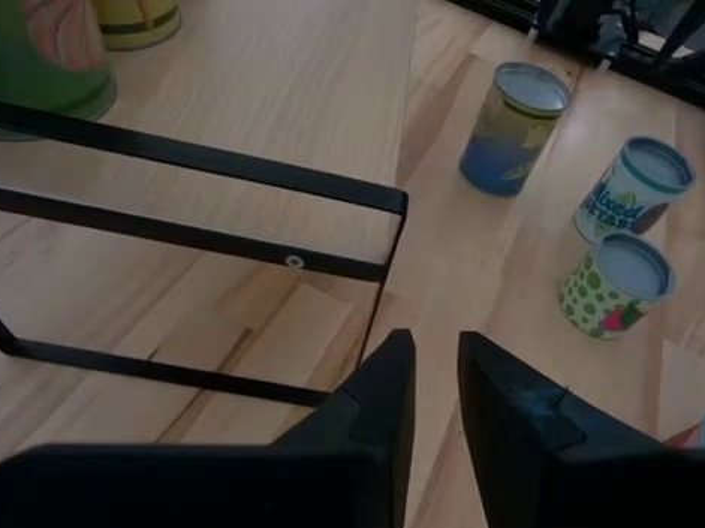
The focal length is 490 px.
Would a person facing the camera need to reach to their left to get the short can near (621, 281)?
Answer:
yes
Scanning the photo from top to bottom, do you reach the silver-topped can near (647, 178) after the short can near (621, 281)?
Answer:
no
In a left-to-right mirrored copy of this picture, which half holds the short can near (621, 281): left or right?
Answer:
left
